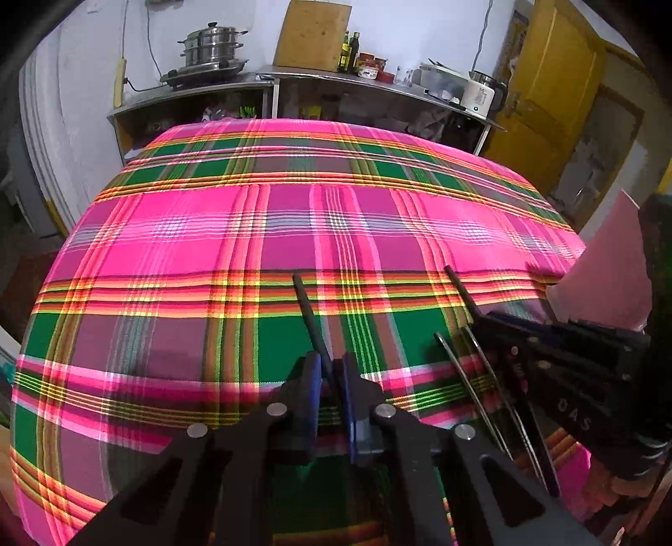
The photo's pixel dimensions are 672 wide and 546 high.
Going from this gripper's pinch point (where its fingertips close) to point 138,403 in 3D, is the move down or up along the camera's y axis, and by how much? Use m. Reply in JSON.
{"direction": "down", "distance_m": 0.020}

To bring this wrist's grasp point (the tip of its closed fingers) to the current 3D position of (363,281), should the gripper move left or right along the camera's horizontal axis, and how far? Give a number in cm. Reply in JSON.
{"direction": "right", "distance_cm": 1.9}

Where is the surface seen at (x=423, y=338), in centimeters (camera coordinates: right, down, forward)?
(5.3, 2.6, 14.4)

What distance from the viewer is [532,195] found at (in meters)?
0.374

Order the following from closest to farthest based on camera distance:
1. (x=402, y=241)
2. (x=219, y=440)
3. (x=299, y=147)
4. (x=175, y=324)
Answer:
(x=219, y=440) < (x=175, y=324) < (x=402, y=241) < (x=299, y=147)

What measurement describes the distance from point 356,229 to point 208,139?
0.261 m

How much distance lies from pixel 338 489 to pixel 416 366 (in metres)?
0.077

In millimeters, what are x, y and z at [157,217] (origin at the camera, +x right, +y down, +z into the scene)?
(-144, -62, 169)

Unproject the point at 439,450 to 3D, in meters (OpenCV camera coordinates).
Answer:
(0.032, 0.046, 0.062)

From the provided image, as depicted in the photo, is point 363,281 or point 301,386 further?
point 363,281

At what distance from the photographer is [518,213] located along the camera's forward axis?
283 mm

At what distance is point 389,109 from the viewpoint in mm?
1120

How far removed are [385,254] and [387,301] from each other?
40 mm

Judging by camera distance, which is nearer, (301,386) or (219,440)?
(219,440)

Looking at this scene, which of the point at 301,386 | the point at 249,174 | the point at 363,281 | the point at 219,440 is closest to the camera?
the point at 219,440

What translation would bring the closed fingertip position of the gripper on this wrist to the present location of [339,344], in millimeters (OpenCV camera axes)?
(4, -8, 3)

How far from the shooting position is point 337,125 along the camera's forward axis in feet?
1.170

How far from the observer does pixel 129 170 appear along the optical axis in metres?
0.213

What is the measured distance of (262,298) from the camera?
14.3 cm

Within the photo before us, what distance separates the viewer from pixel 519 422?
4.52 inches

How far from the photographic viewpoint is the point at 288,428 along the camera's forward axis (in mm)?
74

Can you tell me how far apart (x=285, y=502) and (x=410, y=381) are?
8.8 centimetres

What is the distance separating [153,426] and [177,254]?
11.0cm

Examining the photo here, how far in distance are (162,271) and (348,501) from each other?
6.61 inches

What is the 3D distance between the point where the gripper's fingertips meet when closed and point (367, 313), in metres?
0.036

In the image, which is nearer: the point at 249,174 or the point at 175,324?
the point at 175,324

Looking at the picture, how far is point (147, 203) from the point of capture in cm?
17.8
